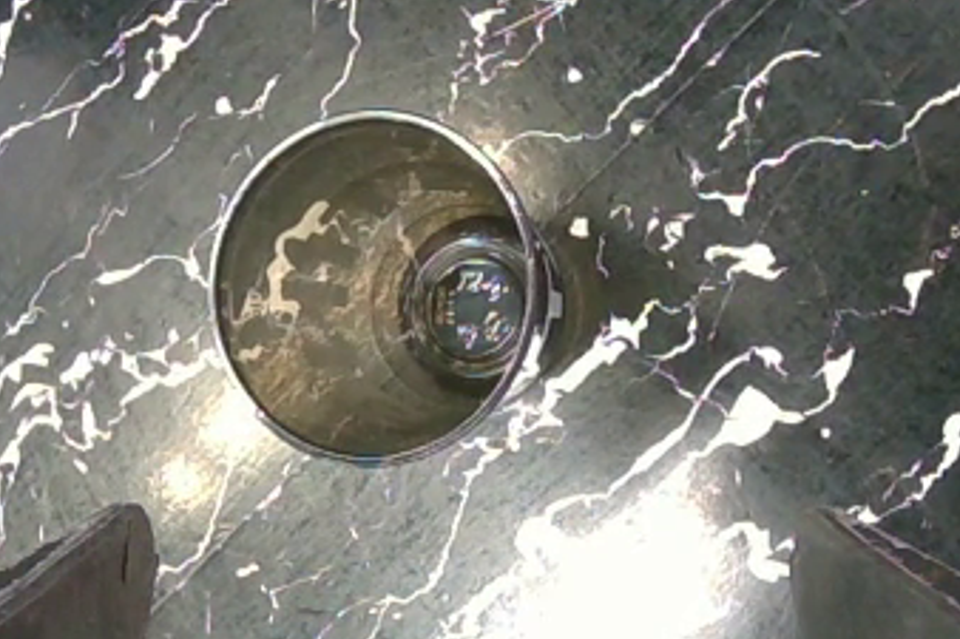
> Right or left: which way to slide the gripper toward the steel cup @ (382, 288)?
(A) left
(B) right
(A)
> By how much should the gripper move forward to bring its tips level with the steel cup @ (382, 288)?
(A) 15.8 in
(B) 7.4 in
(B)
